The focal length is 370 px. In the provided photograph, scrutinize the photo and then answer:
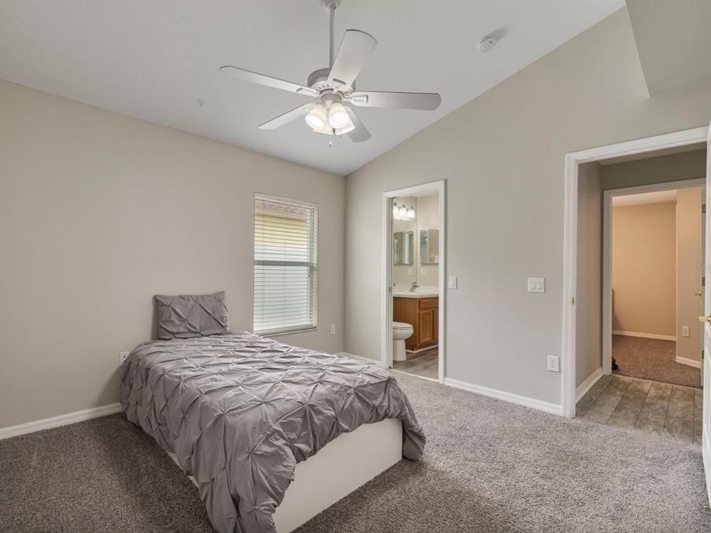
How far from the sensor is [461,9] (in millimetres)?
2451

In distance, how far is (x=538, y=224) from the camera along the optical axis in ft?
10.6

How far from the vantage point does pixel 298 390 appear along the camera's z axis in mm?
1883

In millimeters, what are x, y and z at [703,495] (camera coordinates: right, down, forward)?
(1814, 1198, 2036)

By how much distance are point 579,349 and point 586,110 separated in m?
2.09

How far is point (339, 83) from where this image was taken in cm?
187

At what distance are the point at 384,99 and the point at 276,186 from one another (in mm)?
2345

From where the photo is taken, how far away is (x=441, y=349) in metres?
3.83

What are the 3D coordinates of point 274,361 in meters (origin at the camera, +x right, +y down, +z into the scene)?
(-0.53, 0.63, 2.43)

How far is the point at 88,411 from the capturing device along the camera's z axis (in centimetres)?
281

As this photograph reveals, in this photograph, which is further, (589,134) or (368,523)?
(589,134)

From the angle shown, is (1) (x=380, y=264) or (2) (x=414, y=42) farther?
(1) (x=380, y=264)

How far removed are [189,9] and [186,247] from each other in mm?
1910

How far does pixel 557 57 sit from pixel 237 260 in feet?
11.0

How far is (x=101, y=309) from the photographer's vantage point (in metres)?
2.86

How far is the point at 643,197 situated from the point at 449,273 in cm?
425

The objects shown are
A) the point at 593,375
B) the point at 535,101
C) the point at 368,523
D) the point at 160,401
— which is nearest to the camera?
the point at 368,523

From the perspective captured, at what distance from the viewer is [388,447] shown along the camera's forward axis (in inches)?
87.2

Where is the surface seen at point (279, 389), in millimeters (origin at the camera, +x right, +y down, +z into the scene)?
(-384, 622, 1876)

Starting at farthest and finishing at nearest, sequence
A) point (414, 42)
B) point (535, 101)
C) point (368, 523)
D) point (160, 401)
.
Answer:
point (535, 101), point (414, 42), point (160, 401), point (368, 523)

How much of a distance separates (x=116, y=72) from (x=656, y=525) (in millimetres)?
4011

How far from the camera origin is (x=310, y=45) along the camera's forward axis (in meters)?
2.49

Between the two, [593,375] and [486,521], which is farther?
[593,375]
